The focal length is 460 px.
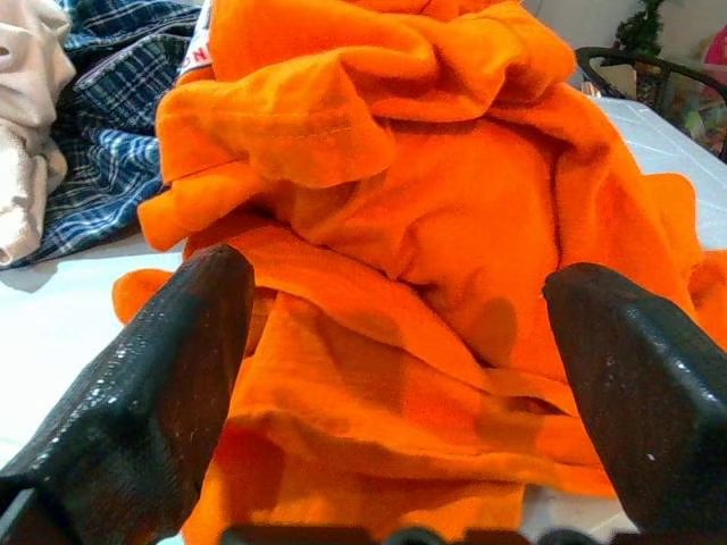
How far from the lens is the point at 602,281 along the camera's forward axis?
3.42 inches

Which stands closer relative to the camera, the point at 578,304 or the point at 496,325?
the point at 578,304

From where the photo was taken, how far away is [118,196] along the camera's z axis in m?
0.218

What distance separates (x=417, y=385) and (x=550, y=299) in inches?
2.21

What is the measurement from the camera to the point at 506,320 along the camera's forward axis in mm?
154

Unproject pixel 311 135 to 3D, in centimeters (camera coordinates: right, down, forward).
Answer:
(-1.3, -3.4, 11.8)

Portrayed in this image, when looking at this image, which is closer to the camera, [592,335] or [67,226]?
[592,335]

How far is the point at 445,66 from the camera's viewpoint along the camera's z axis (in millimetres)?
130

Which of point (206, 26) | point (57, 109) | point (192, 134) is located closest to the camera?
point (192, 134)

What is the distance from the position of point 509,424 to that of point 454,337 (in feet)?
0.103

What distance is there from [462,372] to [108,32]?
0.287 metres

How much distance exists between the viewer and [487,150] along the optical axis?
0.151m

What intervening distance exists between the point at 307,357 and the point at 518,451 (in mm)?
70

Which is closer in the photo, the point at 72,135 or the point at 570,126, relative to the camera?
the point at 570,126

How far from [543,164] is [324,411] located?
112 mm

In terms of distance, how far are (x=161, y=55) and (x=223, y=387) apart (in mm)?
223

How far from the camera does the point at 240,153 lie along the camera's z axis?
5.39 inches

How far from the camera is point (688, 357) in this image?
6.4 cm

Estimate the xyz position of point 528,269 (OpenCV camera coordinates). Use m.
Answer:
(0.055, 0.001, 0.153)

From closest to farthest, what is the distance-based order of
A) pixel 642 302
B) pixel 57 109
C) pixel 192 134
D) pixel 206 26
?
pixel 642 302, pixel 192 134, pixel 206 26, pixel 57 109

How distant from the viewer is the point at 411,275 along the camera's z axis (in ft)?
0.508

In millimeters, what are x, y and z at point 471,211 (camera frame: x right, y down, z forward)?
(36, -18, 150)

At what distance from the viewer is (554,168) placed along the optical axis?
16.2cm
